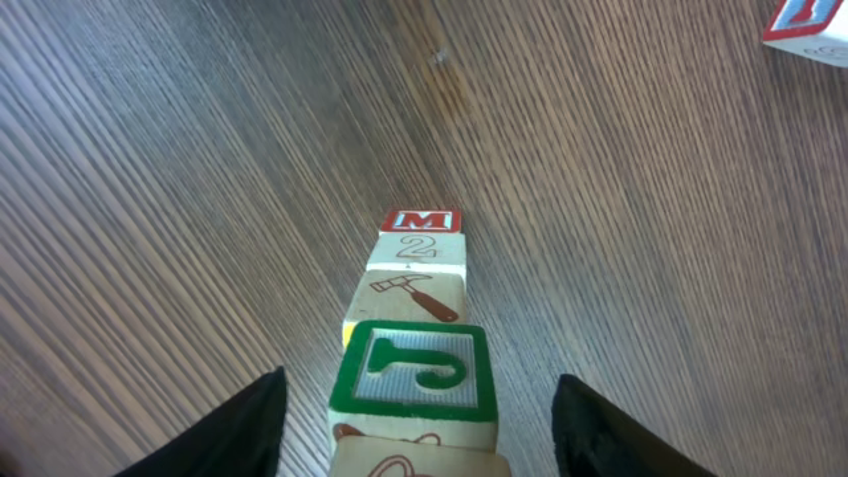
Compared with the gripper, is the topmost cube seen at (808, 28) farther left? Reply YES or NO.

NO.

Consider the top cube seen at (404, 220). Is the topmost cube seen at (808, 28) to its right or its left in the image?

Right.

In this image, which way should the gripper move vertically to get farther from the topmost cube seen at (808, 28)? Answer up or down.

Down.

As seen in the frame, should the topmost cube seen at (808, 28) be carried up or down to reach the top cube seen at (404, 220)?

Down.

